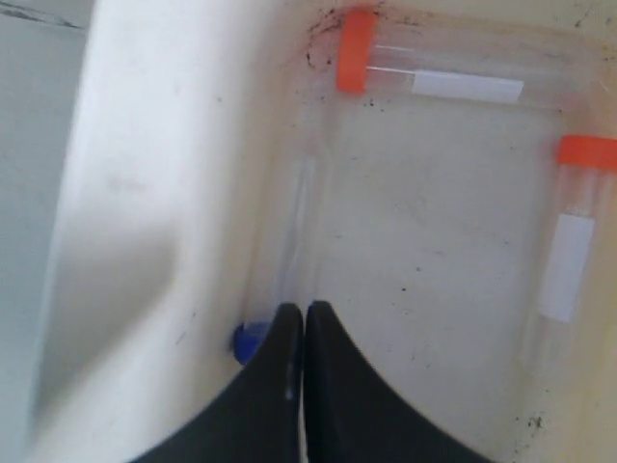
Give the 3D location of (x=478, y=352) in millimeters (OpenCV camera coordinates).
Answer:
(80, 66, 224)

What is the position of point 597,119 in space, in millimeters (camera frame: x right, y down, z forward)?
(125, -40, 207)

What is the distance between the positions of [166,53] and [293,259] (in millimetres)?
132

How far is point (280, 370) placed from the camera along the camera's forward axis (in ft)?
0.28

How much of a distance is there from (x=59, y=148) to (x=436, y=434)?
262 mm

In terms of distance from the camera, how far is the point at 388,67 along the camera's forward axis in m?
0.23

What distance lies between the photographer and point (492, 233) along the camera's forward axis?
22.2cm

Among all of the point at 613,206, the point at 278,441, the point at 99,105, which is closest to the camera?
the point at 278,441

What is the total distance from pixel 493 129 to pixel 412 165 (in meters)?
0.04

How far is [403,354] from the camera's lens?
0.23m

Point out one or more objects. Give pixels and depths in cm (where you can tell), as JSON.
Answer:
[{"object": "bin wall", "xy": [146, 222]}, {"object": "blue-capped tube", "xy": [297, 217], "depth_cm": 23.9}]

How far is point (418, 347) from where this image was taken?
0.23 m

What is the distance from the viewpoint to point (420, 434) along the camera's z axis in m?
0.07

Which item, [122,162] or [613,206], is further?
[613,206]

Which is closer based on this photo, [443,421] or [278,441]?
[278,441]

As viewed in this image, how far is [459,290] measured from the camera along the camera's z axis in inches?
8.88

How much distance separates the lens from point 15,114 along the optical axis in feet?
0.88

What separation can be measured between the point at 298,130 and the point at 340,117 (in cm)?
2.2
